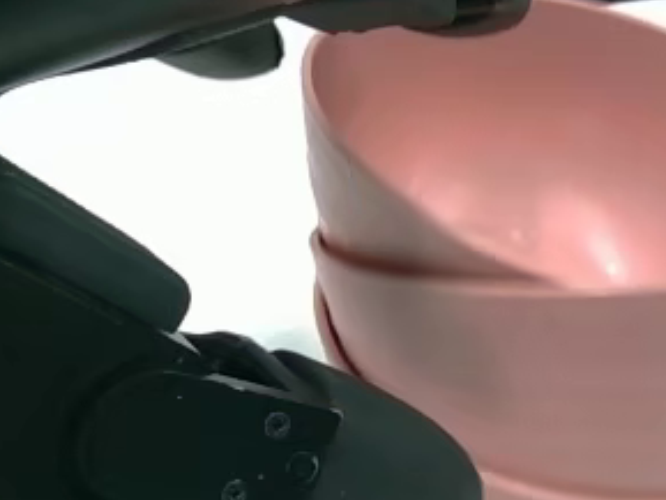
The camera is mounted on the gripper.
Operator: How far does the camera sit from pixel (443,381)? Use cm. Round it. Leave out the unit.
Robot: 15
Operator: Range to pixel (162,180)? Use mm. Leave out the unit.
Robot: 346
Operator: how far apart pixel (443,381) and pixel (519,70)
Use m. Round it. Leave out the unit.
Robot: 0.11
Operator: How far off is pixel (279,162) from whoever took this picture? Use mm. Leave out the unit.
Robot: 356
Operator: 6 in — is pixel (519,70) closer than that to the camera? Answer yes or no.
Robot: no
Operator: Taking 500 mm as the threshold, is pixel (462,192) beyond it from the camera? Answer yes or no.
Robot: no
